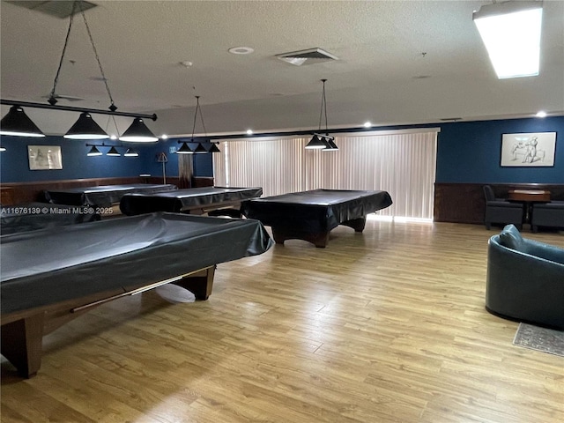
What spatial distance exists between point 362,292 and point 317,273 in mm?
802

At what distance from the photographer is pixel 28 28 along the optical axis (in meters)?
3.10

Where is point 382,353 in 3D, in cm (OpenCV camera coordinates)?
(71, 102, 274)

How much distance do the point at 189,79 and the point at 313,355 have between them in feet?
12.9

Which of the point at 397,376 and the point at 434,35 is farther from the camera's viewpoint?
the point at 434,35

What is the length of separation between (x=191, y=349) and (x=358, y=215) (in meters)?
4.23

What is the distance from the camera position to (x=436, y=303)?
3672 mm

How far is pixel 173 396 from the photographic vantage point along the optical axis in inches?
89.2

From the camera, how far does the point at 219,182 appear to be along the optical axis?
38.2 ft

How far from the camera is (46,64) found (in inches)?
167

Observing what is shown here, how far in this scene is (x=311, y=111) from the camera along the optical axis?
795cm

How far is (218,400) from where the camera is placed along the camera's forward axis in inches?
87.7

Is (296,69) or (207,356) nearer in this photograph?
(207,356)

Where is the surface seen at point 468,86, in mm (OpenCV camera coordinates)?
(2962, -1982, 6102)

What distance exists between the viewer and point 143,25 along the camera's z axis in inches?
120

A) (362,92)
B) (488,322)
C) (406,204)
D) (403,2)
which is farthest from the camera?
(406,204)

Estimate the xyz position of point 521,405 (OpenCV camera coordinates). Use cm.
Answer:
(133, 108, 213)

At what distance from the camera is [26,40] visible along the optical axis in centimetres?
338

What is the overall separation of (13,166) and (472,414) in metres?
10.8

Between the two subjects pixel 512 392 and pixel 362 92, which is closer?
pixel 512 392

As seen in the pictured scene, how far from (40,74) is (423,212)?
25.1ft

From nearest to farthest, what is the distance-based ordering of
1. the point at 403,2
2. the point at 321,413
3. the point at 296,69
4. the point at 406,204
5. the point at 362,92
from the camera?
the point at 321,413 → the point at 403,2 → the point at 296,69 → the point at 362,92 → the point at 406,204

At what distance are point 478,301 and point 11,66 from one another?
554 centimetres
